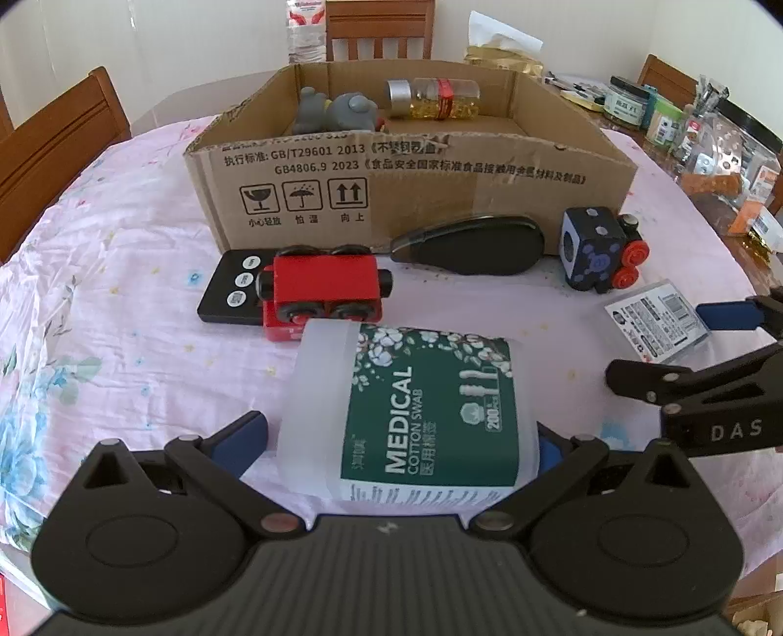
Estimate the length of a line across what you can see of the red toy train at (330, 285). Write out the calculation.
Real size ≈ 5.4 cm
Edges: (260, 299), (391, 273)
Size in pixels = √((391 − 260)² + (299 − 273)²) = 134 px
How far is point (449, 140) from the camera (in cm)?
15.2
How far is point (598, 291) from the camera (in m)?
0.19
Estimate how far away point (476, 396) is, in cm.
11.3
